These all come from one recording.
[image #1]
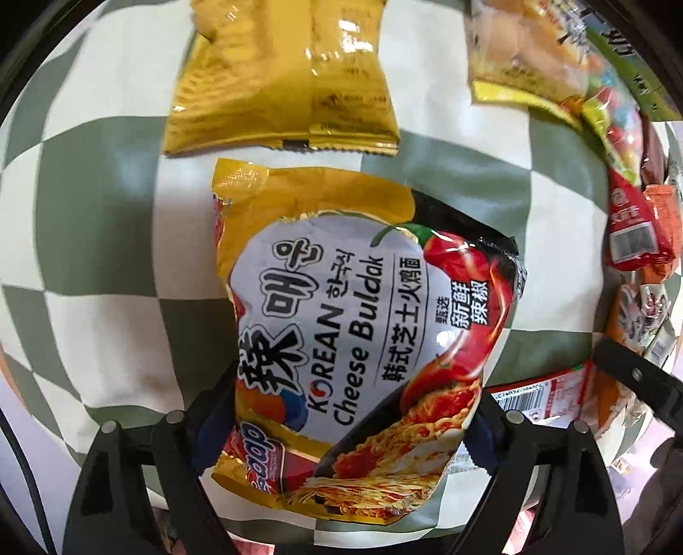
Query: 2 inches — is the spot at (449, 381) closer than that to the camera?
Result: No
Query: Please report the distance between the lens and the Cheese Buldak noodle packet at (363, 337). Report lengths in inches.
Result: ~2.4 inches
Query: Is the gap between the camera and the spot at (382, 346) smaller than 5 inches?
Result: Yes
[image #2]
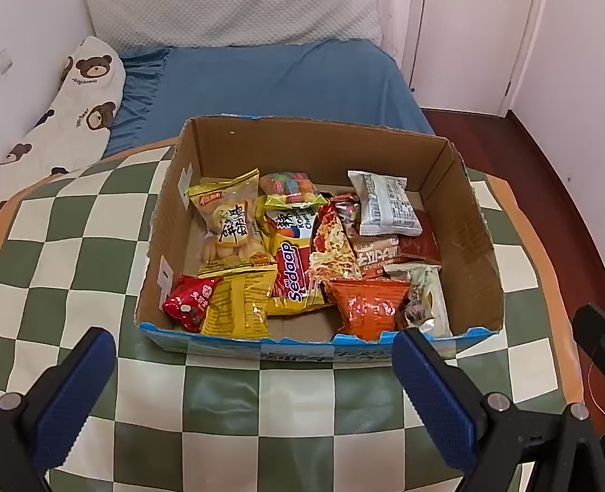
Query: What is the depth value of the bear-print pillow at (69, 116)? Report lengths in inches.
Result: ~38.3 inches
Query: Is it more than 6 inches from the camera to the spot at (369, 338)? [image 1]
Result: No
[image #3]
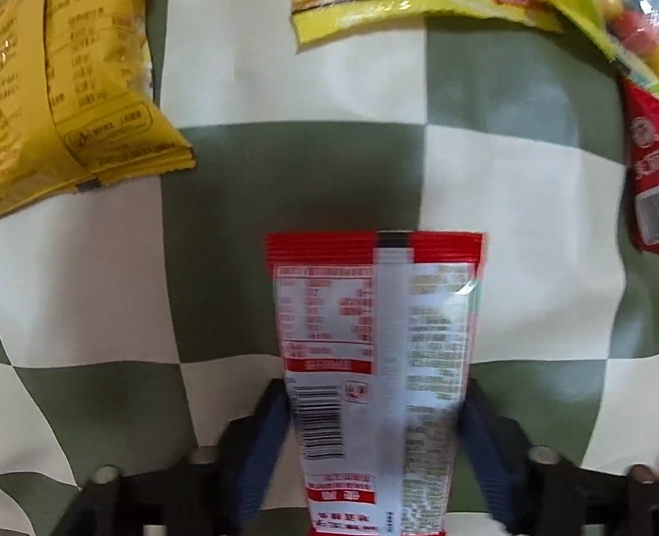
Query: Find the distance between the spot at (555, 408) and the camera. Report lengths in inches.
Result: ~4.6 inches
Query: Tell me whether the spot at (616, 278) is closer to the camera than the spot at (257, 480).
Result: No
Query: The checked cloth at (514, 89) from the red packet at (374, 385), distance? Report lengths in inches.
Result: ~4.3 inches
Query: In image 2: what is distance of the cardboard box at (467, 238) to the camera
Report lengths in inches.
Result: ~14.5 inches
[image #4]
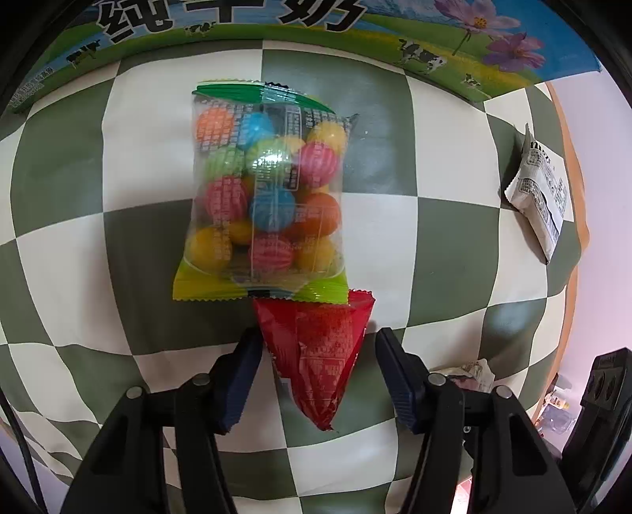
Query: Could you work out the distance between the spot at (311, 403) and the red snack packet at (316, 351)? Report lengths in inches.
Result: ~0.8 inches
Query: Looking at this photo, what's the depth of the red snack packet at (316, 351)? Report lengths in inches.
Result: ~3.4 inches
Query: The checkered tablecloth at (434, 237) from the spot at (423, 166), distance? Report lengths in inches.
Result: ~1.5 inches
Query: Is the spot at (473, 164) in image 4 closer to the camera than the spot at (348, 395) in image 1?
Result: No
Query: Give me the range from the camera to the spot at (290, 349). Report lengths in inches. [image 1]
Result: ~2.5 inches
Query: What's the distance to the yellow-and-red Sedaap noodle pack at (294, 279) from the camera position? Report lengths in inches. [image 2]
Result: ~14.3 inches
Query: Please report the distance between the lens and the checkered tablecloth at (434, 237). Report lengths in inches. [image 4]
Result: ~4.7 inches
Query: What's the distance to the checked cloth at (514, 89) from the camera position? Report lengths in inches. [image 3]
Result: ~4.0 inches
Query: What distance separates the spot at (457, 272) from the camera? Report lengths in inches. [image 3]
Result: ~3.5 inches
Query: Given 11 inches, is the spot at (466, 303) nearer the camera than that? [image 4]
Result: Yes
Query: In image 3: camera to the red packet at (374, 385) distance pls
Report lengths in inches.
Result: ~3.9 inches
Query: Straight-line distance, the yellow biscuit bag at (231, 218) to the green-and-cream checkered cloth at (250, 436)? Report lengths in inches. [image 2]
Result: ~9.2 inches
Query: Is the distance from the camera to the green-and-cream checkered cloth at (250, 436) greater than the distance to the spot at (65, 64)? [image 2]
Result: No
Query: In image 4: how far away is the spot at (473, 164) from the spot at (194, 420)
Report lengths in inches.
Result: ~7.2 inches
